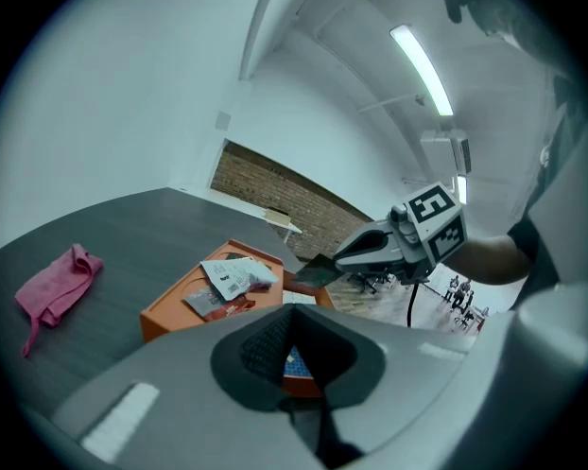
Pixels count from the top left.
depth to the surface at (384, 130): 206 centimetres.
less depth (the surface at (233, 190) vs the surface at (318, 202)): The surface at (233, 190).
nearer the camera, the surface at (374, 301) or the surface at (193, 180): The surface at (193, 180).
